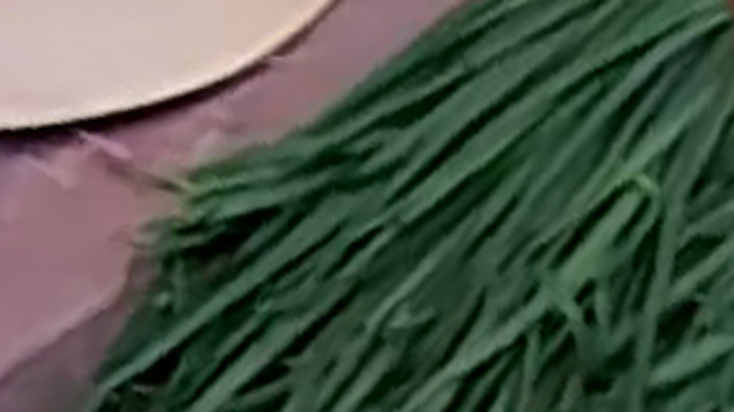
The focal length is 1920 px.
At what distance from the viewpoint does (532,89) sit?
725 mm

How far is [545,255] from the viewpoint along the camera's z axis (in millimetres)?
695

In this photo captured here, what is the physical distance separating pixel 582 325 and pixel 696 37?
15.0cm

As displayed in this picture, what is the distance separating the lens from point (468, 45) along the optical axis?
0.73 m

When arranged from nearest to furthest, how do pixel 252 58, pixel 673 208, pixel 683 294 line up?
pixel 683 294 < pixel 673 208 < pixel 252 58

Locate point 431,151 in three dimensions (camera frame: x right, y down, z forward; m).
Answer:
(0.024, -0.020, 0.707)

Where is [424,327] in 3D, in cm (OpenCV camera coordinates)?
(2.0, 4.3, 68.4)

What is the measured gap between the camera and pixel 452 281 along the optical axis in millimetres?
691

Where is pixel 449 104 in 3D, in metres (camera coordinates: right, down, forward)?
(0.031, -0.038, 0.717)

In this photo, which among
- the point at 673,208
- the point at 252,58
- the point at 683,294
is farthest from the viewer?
the point at 252,58

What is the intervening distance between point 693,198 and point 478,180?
0.08 metres

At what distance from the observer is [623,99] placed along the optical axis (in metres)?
0.74

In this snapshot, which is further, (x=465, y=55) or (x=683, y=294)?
(x=465, y=55)

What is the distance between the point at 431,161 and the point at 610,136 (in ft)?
0.24

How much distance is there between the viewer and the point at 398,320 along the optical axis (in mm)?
679

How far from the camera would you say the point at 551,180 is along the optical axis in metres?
0.71

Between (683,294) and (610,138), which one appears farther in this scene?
(610,138)

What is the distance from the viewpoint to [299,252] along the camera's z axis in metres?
0.68

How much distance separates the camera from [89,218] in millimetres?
711

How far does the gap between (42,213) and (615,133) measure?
0.22 m

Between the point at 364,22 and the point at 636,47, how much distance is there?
136 millimetres

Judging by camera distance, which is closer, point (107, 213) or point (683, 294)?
point (683, 294)

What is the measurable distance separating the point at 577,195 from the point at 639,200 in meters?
0.02
